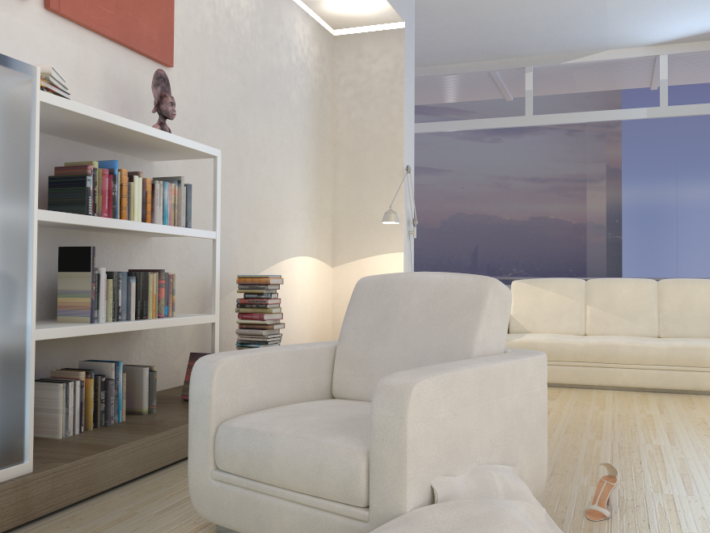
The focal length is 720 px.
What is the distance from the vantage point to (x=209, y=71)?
4798mm

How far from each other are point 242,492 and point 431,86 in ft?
27.3

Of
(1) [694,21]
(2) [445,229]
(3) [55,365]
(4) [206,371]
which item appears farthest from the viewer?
(2) [445,229]

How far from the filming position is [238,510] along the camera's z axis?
7.37 ft

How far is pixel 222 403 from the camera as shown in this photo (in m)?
2.37

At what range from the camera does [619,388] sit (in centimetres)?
543

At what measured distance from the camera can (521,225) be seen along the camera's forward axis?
14.4 metres

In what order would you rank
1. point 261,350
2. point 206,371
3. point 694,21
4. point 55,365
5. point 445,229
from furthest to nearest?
point 445,229 → point 694,21 → point 55,365 → point 261,350 → point 206,371

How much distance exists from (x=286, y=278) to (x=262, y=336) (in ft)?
4.26

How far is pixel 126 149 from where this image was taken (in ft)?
12.6

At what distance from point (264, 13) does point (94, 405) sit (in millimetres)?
3501

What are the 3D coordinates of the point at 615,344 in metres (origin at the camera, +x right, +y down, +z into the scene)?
(1.98, 0.59, 5.42)

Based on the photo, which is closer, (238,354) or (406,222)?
(238,354)

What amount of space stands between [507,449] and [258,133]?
379 centimetres

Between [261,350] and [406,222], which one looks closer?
[261,350]

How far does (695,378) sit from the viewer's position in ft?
17.1

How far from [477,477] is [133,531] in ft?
3.77

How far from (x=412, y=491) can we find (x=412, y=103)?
18.0 feet

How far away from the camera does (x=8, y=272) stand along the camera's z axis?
238 cm

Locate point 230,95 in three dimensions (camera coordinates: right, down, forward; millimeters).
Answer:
(-875, -1210, 5066)

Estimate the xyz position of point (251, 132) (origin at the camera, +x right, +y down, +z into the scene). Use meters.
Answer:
(-0.77, -1.00, 5.34)

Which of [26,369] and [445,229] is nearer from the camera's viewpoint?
[26,369]

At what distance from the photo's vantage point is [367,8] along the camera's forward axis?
6337mm
